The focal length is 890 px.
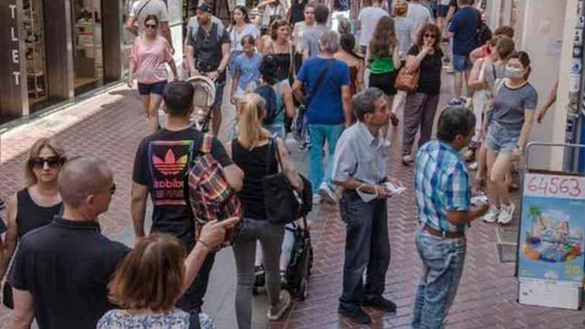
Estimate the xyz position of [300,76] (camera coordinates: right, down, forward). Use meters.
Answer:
(0.07, -0.88, 8.96)

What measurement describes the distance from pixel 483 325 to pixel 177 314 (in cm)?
398

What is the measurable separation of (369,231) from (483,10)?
1512 cm

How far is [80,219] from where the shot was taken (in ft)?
12.2

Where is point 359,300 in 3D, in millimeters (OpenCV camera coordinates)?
(514, 1049, 6822)

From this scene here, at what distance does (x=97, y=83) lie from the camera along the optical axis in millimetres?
17291

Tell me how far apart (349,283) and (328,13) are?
5857 mm

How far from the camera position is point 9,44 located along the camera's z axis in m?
13.1

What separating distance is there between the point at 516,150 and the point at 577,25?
1.31 metres

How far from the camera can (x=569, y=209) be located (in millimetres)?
6364

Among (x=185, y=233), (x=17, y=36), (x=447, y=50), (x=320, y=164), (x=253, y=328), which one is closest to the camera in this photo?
(x=185, y=233)

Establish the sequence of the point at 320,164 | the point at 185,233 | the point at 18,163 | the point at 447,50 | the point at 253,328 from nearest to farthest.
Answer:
the point at 185,233
the point at 253,328
the point at 320,164
the point at 18,163
the point at 447,50

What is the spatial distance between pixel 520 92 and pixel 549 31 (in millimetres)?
3737

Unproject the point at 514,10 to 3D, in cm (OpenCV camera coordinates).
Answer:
(376, -261, 1519)

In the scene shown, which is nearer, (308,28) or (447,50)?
(308,28)

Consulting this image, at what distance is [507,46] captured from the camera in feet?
30.4

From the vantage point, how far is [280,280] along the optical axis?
6675 mm

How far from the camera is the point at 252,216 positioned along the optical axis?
5890 millimetres

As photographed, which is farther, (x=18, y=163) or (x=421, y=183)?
(x=18, y=163)

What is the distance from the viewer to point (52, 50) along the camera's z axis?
14.9 m

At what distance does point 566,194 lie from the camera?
251 inches

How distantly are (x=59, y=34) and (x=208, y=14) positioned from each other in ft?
14.7

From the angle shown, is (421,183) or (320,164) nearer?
(421,183)
